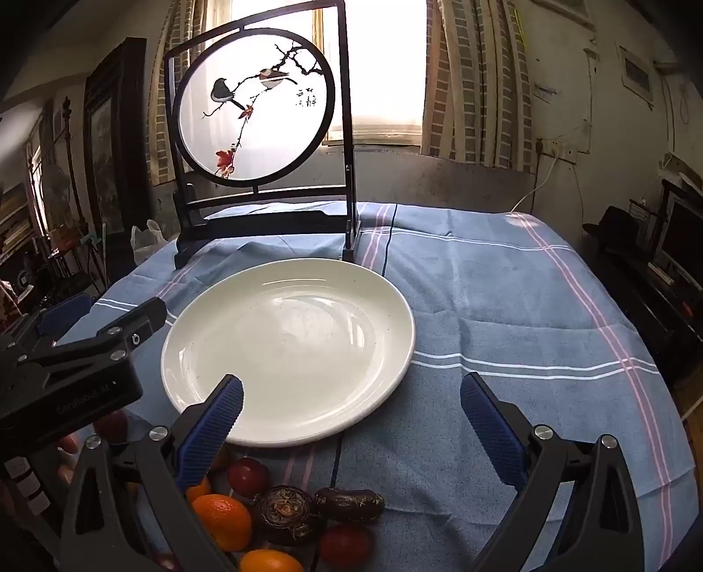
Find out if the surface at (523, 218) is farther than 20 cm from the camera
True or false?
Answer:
true
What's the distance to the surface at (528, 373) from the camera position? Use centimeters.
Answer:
approx. 22.1 cm
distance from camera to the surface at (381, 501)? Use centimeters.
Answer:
approx. 12.3 cm
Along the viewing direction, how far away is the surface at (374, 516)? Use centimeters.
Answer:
approx. 11.5 cm
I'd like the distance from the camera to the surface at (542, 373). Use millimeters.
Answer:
approx. 217 mm
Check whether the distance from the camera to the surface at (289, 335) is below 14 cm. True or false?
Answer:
false
